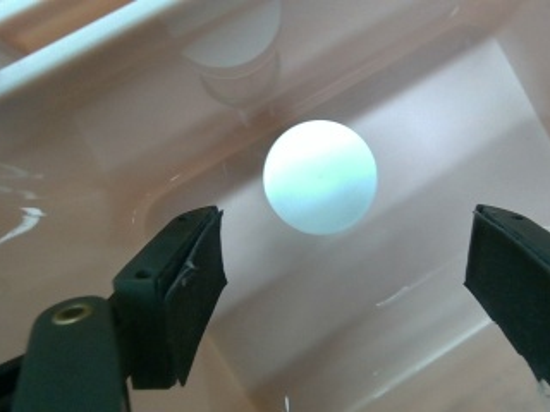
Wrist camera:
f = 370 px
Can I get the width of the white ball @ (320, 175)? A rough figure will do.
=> I'd estimate 4 centimetres.
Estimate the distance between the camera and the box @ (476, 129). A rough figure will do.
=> Depth: 19 centimetres.
